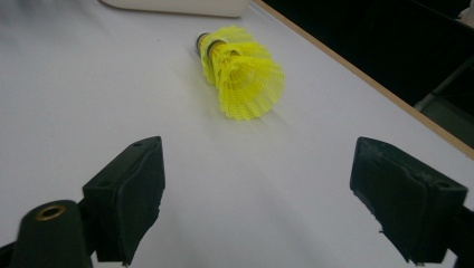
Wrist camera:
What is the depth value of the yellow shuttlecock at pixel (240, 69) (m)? 0.239m
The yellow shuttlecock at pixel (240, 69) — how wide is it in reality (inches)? 2.4in
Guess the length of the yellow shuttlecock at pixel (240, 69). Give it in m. 0.100m
